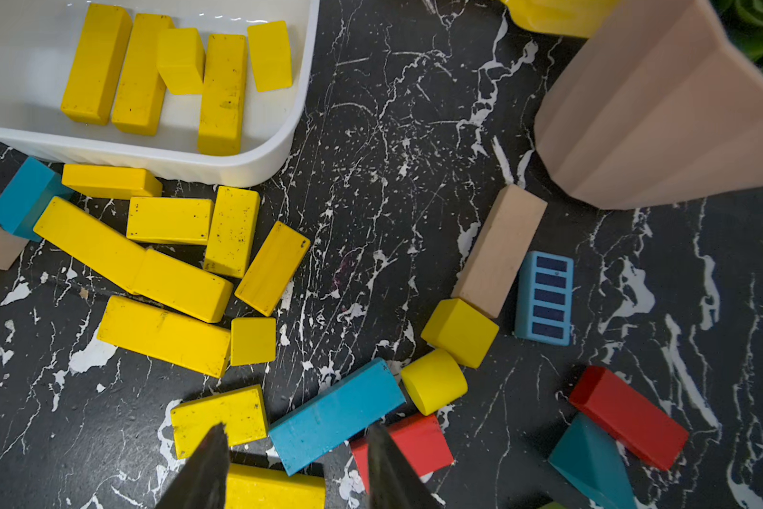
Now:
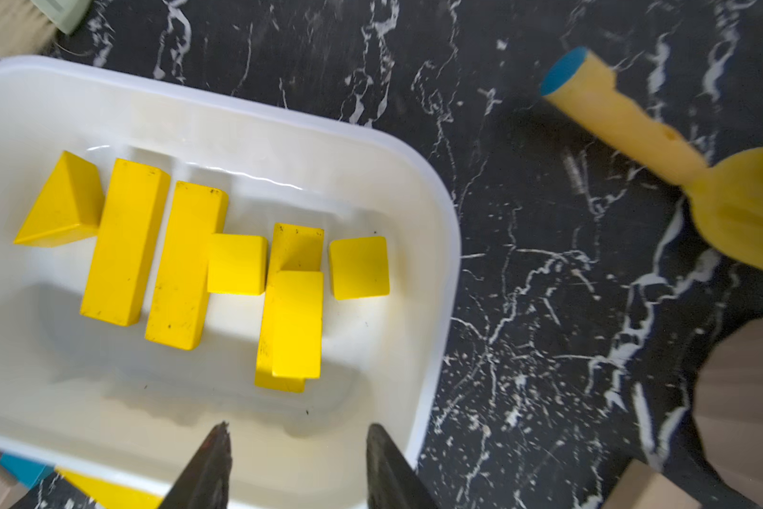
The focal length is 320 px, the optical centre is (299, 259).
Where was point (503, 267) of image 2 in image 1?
[384, 65]
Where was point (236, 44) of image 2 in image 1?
out of view
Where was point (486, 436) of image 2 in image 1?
[385, 185]
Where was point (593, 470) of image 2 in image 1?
[470, 203]
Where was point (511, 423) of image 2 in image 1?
[403, 174]
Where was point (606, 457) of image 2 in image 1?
[479, 192]
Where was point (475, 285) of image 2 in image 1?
[364, 79]
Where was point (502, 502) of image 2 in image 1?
[403, 235]
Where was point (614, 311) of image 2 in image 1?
[469, 88]
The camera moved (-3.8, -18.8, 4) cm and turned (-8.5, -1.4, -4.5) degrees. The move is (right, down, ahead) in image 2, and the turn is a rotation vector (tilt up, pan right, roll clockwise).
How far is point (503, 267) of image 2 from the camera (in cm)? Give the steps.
Match in image 1: (384, 65)
Lens distortion: small, but non-square pixels can throw off triangulation
Depth ≈ 20.1 cm
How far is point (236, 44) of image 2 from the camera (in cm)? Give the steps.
Match in image 1: out of view, so can't triangulate
Depth ≈ 20.9 cm
